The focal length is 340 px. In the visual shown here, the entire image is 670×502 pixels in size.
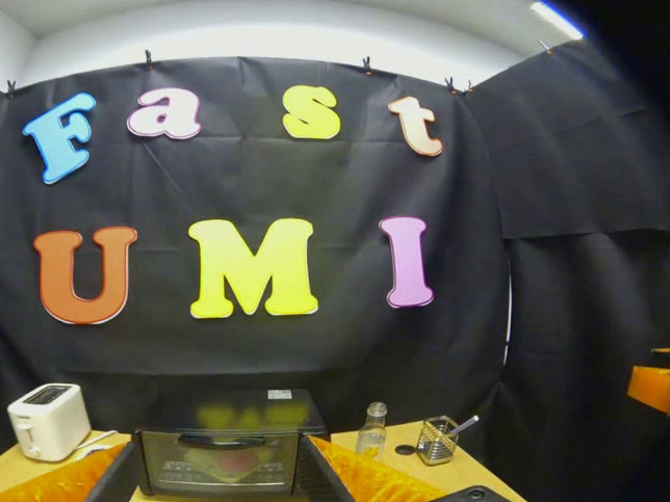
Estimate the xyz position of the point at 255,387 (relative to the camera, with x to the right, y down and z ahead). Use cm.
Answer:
(-18.7, 39.0, 75.5)

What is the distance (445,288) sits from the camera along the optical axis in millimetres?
985

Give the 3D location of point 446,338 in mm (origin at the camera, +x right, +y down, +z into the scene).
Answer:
(358, 277, 954)

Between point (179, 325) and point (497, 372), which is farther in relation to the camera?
point (497, 372)

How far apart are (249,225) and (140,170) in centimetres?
34.4

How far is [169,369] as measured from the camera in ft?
2.28

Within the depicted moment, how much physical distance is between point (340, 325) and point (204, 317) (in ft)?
1.19

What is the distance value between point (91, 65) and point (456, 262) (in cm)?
140.0

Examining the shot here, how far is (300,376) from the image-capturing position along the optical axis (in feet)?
2.64

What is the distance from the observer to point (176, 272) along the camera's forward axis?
76.9 centimetres

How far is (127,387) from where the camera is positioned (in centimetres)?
64.6

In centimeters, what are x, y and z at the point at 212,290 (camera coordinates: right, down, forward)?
(-30.7, 11.2, 79.3)

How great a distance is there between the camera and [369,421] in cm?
55.3

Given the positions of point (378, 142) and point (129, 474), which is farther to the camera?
point (378, 142)

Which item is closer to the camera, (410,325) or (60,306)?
(60,306)

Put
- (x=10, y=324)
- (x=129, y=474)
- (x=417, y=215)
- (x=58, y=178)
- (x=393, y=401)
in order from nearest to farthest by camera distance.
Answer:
(x=129, y=474) → (x=10, y=324) → (x=58, y=178) → (x=393, y=401) → (x=417, y=215)

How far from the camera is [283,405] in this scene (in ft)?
1.74

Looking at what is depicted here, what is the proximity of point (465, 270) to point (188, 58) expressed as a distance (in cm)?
114.0

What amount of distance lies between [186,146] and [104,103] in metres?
0.33

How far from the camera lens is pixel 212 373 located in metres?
0.73

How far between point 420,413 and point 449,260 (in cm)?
52.9

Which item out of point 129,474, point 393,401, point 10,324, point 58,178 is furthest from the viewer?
point 393,401

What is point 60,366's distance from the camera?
1.938ft
